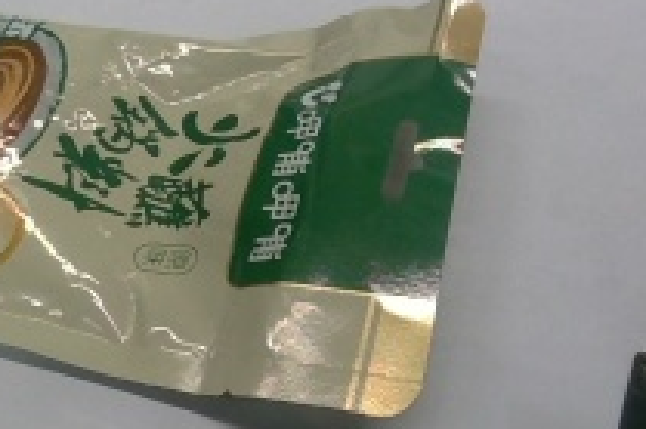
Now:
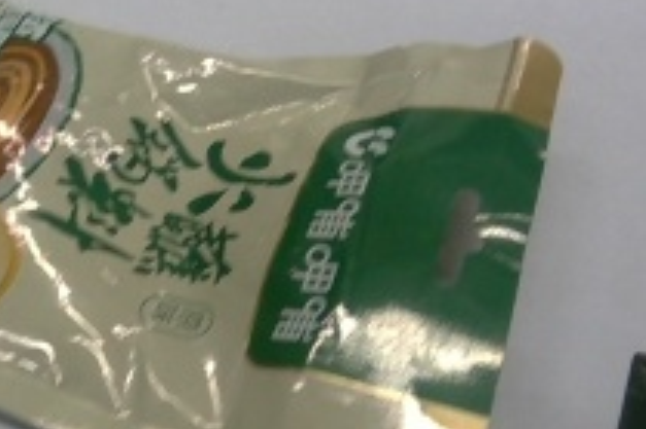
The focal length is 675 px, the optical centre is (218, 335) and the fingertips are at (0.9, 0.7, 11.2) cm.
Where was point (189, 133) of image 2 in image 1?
[165, 107]
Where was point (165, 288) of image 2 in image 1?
[154, 236]
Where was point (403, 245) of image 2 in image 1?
[355, 171]
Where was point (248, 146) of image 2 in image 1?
[218, 112]
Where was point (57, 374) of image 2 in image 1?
[64, 315]
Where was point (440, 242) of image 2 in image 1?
[386, 165]
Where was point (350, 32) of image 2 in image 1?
[304, 11]
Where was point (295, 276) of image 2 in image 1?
[264, 209]
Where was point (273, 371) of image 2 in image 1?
[251, 288]
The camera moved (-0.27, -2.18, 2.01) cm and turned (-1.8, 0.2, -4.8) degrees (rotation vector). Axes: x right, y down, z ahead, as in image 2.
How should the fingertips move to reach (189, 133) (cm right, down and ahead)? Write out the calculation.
Same point in image 1: (165, 107)
Lens distortion: small
With the camera's turn undone = (165, 107) rotated by (1.8, -0.2, 4.8) degrees = (182, 79)
Shift in y = 79 − 133 = -54 px
Pixels from centre = 79 − 335 = -256 px
Depth = (focal length × move down − pixels from centre × move ahead) ÷ shift = (675 × (-2.18) − (-256) × 2.01) ÷ (-54) = (-1471.5 − (-514.56)) ÷ (-54) = -956.94 ÷ (-54) = 17.7 cm
Right of the camera = (x − centre x) × depth ÷ focal length = (189 − 218) × 17.7 ÷ 675 = -0.8 cm
Down from the camera = (y − centre y) × depth ÷ focal length = (133 − 335) × 17.7 ÷ 675 = -5.3 cm
Offset = (right, down, depth) − fingertips = (-0.8, -5.3, 17.7) − (0.9, 0.7, 11.2) = (-1.7, -6.0, 6.5) cm
Would closing now pinch that exact spot? no
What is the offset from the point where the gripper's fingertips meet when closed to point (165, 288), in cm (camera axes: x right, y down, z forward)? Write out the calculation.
Same point in image 1: (154, 236)
Lens distortion: small
With the camera's turn undone = (154, 236) rotated by (1.8, -0.2, 4.8) degrees = (161, 209)
Shift in y = 209 − 288 = -79 px
Pixels from centre = 209 − 335 = -126 px
Depth = (focal length × move down − pixels from centre × move ahead) ÷ shift = (675 × (-2.18) − (-126) × 2.01) ÷ (-79) = (-1471.5 − (-253.26)) ÷ (-79) = -1218.24 ÷ (-79) = 15.4 cm
Right of the camera = (x − centre x) × depth ÷ focal length = (165 − 218) × 15.4 ÷ 675 = -1.2 cm
Down from the camera = (y − centre y) × depth ÷ focal length = (288 − 335) × 15.4 ÷ 675 = -1.1 cm
Offset = (right, down, depth) − fingertips = (-1.2, -1.1, 15.4) − (0.9, 0.7, 11.2) = (-2.1, -1.8, 4.2) cm
Would closing now pinch that exact spot? no
